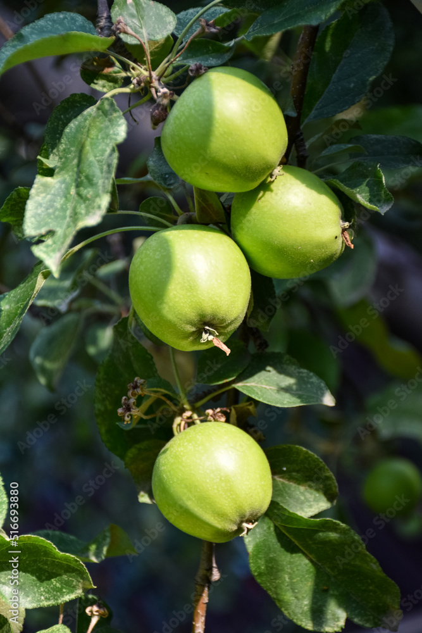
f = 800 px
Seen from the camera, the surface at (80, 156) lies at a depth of 16 in.
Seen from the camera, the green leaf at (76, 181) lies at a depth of 16 in.
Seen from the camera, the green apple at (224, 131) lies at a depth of 16 in.
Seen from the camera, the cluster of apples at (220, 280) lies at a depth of 16 in.
